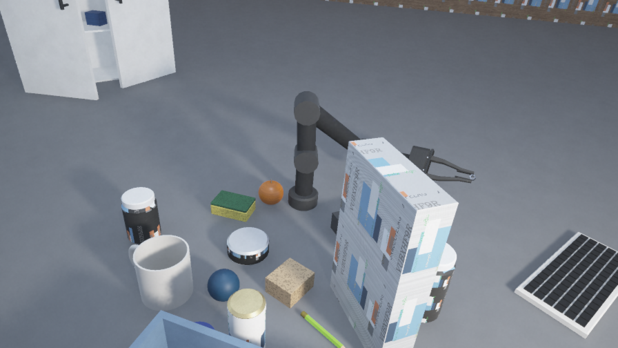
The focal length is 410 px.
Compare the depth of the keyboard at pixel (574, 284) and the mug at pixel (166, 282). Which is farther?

The keyboard is further.

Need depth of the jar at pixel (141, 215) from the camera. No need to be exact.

The jar at pixel (141, 215) sits about 80 centimetres away.

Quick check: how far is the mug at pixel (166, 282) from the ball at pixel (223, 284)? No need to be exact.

I'd say 9 centimetres.

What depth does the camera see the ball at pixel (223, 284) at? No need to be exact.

It's roughly 70 centimetres from the lens.

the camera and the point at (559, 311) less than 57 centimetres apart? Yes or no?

No.

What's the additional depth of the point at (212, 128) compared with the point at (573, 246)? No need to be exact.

42 centimetres farther.

